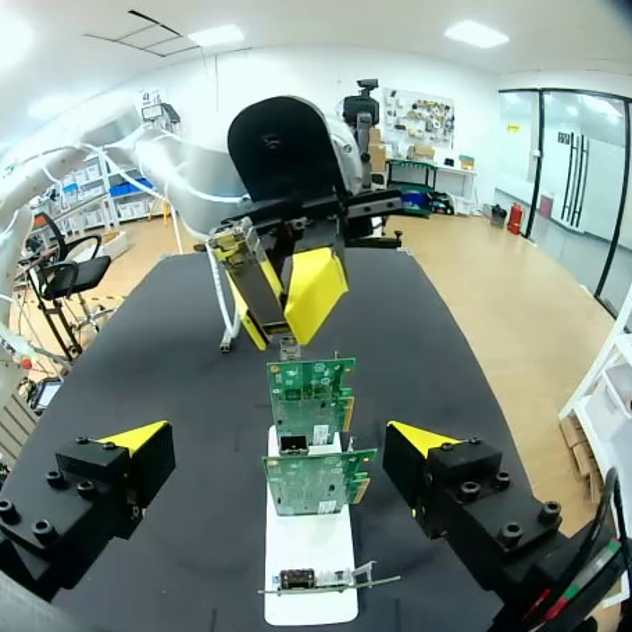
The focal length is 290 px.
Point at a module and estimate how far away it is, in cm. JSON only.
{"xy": [313, 406], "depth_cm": 23.9}
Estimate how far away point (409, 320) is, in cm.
48.4
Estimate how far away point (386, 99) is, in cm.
288.1
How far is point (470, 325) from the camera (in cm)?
159.8
